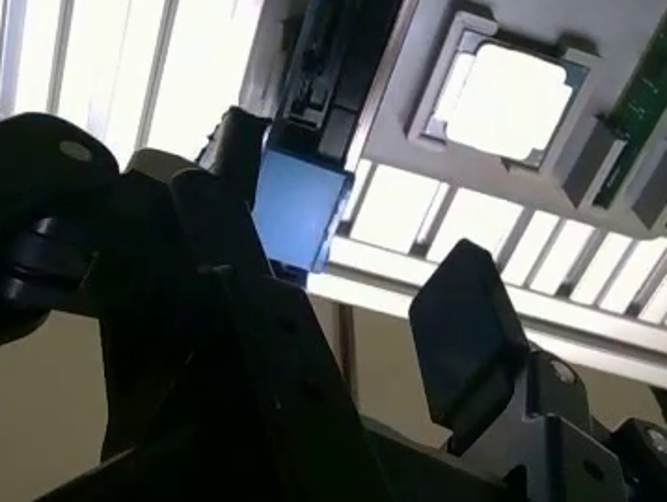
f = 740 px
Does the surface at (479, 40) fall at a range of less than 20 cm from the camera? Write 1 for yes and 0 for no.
0
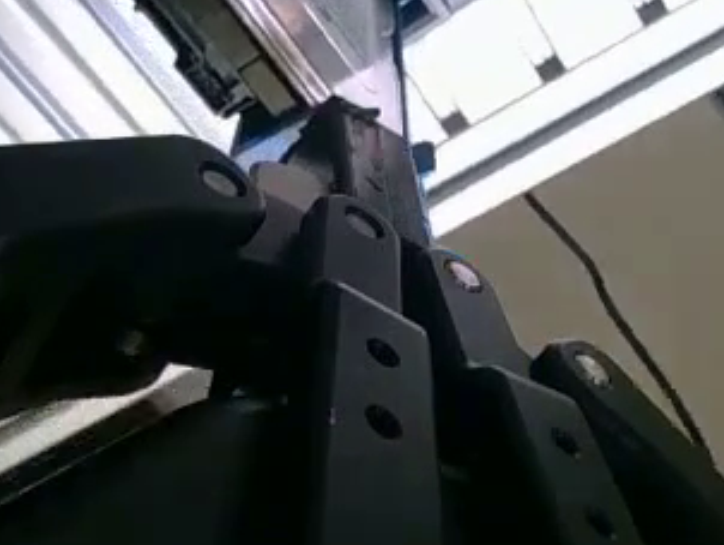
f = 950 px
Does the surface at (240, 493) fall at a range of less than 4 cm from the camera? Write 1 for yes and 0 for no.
0
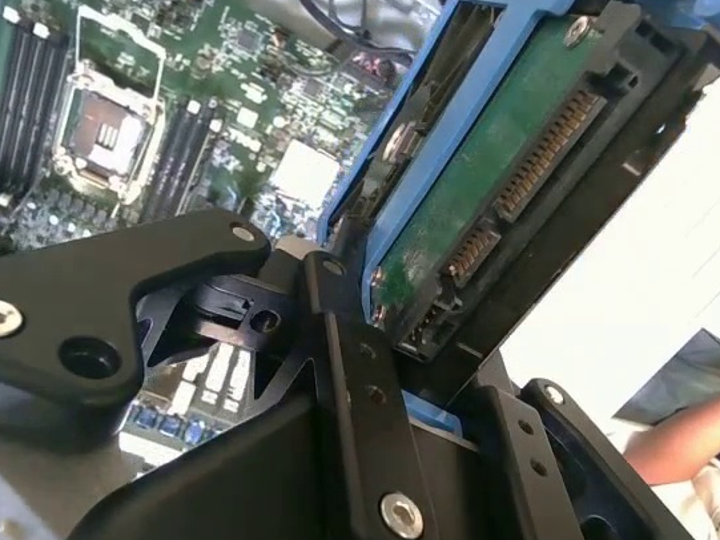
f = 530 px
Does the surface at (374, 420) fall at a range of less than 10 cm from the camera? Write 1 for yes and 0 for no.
1
